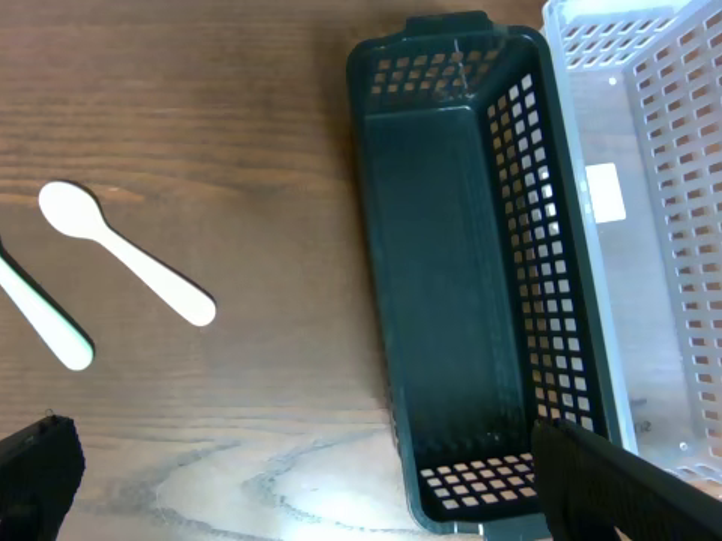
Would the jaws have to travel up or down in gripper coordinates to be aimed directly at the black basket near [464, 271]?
down

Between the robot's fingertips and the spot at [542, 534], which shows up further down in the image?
the spot at [542, 534]

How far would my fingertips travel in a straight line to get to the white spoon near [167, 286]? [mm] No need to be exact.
282

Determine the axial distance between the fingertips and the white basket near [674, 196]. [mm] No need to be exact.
281

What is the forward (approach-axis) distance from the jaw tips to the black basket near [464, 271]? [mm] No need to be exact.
261

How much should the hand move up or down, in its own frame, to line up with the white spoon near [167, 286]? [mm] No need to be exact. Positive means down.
96

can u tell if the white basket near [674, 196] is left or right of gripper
right

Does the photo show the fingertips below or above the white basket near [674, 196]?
below

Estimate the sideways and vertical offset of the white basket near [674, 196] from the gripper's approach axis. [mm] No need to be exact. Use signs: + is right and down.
(280, 37)

